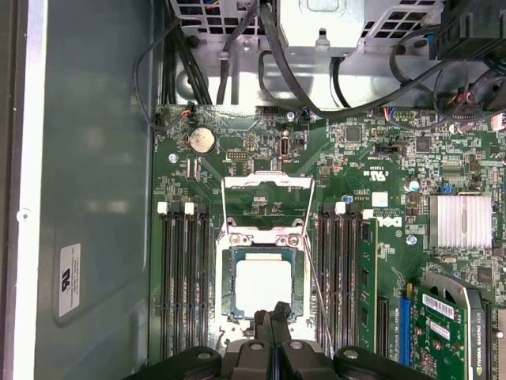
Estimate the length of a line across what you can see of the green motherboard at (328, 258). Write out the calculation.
Actual span ≈ 18.8 cm
Endpoints: (326, 350), (332, 119)
Apparent span = √((332 − 326)² + (350 − 119)²) = 231 px
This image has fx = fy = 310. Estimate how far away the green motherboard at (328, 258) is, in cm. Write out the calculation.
Depth = focal length × actual span ÷ apparent span = 310 × 18.8 ÷ 231 = 25.2 cm
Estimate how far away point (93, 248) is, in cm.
16.4
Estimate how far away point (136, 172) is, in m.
0.225
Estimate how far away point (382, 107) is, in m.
0.243
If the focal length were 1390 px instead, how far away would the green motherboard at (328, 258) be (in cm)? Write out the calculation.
Depth = focal length × actual span ÷ apparent span = 1390 × 18.8 ÷ 231 = 113.1 cm
